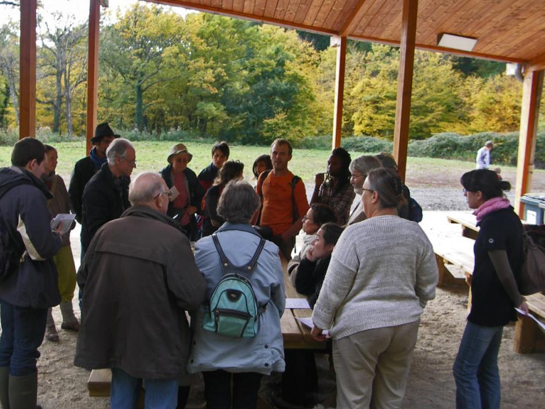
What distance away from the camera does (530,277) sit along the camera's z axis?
319 centimetres

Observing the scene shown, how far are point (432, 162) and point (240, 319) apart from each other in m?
21.9

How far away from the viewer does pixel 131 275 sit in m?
2.47

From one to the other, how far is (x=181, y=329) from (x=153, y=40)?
20.2 m

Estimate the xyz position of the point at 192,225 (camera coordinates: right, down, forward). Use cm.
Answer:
(-83, 22, 585)

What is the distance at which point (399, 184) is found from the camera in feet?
9.22

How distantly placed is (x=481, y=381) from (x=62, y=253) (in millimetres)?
3223

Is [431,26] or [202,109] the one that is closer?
[431,26]

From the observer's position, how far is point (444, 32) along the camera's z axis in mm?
9343

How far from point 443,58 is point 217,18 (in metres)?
9.84

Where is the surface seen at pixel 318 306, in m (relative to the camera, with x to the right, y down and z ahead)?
(0.22, 0.50, 2.80)

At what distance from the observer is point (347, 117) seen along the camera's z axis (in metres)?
24.7

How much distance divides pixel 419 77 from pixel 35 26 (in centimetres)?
2180

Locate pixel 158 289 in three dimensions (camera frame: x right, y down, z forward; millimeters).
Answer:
(-508, 377, 2494)

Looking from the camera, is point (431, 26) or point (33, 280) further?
point (431, 26)

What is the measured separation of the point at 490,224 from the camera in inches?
125

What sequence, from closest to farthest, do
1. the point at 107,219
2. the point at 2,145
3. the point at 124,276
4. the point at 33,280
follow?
the point at 124,276 → the point at 33,280 → the point at 107,219 → the point at 2,145

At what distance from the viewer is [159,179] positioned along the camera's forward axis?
104 inches

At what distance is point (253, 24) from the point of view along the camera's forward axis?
2371cm

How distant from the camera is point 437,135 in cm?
2439

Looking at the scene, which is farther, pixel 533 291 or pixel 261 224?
pixel 261 224

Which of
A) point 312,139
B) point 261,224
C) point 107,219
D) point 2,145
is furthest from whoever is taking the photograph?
point 312,139

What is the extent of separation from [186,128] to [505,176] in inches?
478
